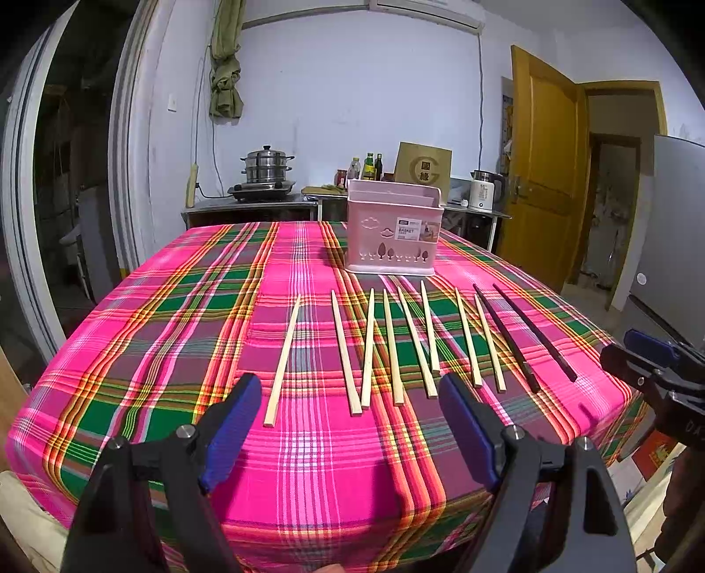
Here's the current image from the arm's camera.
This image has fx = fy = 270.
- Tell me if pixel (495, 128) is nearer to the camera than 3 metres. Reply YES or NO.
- YES
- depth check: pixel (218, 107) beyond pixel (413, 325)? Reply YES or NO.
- YES
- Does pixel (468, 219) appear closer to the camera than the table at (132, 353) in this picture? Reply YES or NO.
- NO
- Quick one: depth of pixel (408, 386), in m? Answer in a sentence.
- That's 0.206 metres.
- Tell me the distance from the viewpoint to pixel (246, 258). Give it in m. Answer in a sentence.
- The camera is 0.446 metres from pixel (246, 258).
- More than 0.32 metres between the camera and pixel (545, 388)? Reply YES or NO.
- NO
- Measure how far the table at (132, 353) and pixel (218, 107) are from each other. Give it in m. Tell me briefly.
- ~1.753 metres
